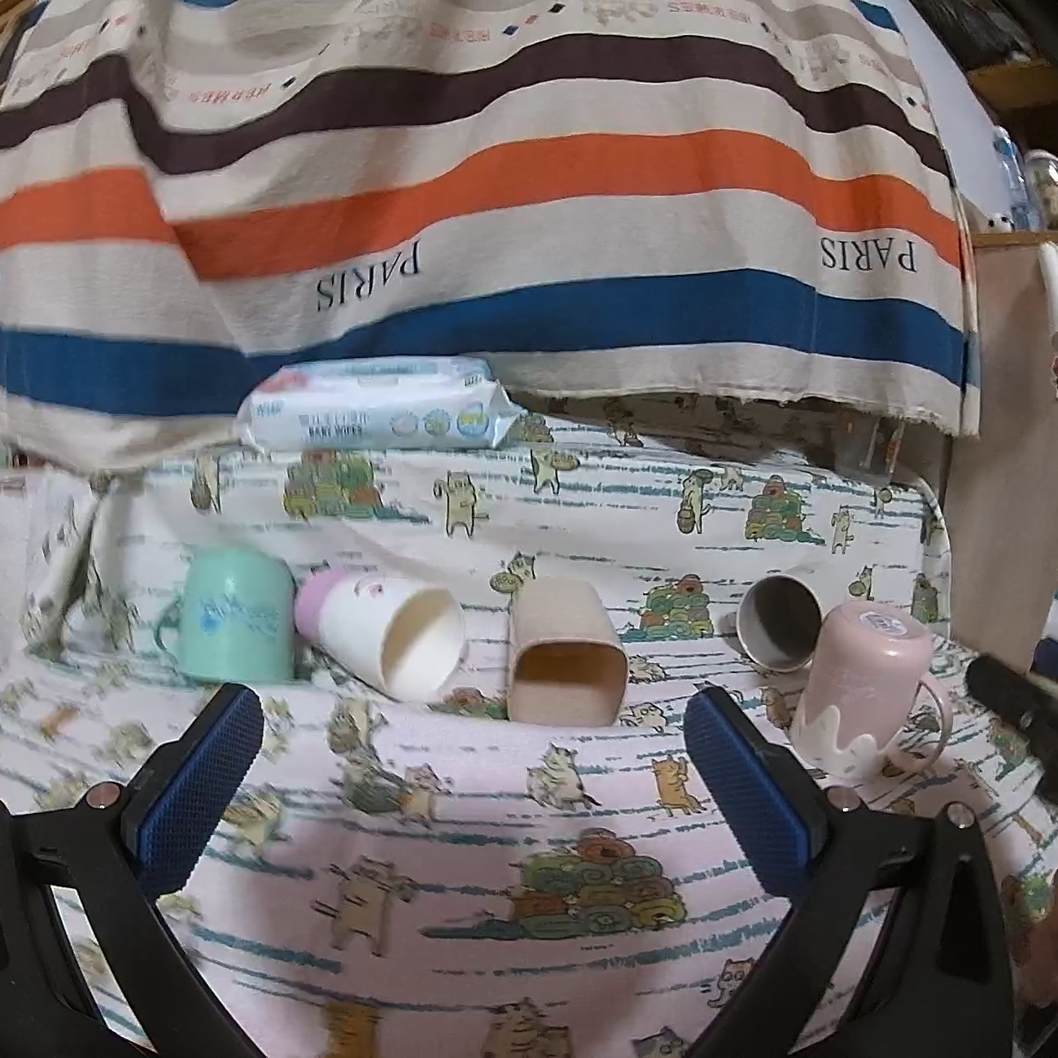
If the pink mug and the white cup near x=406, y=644 were lined up directly in front of the lens without changing how far each is from it, which would be at least partly hidden, the white cup or the pink mug?
=> The white cup.
Which direction, left or right, is a sideways-moving arm going if it passes over the pink mug before the white cup?
=> Left.
Should the camera swing left or right to carry the pink mug away from the centre of the view?
=> Left.
In the OpenGL convention, where the camera looks down the negative z axis, which object has a z value nearer to zero, the pink mug or the white cup?
=> The pink mug.
